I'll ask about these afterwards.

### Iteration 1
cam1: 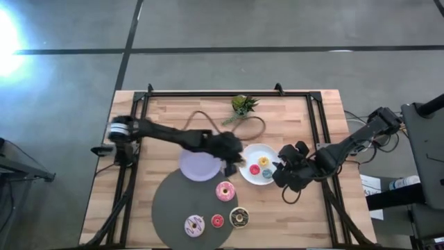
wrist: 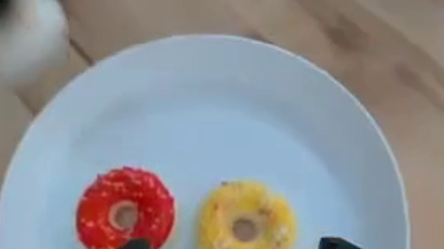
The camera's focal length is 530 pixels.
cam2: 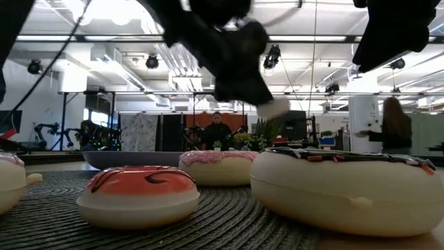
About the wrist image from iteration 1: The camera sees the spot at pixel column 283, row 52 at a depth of 28.4 cm.

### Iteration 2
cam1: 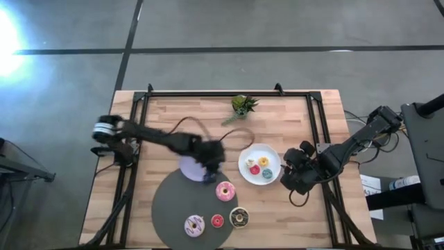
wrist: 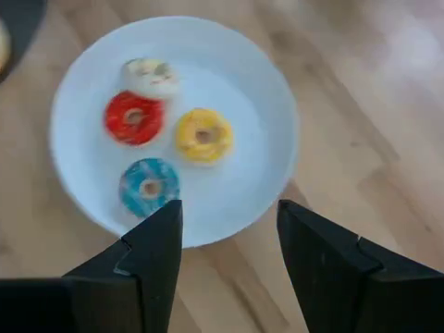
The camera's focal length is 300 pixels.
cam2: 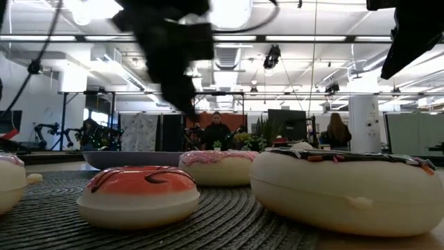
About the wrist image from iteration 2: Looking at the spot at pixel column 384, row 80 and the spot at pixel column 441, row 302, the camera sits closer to the spot at pixel column 441, row 302.
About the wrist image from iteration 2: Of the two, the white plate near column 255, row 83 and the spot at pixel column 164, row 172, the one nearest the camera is the spot at pixel column 164, row 172.
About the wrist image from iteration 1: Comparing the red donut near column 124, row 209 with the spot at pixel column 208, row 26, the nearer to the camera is the red donut near column 124, row 209.
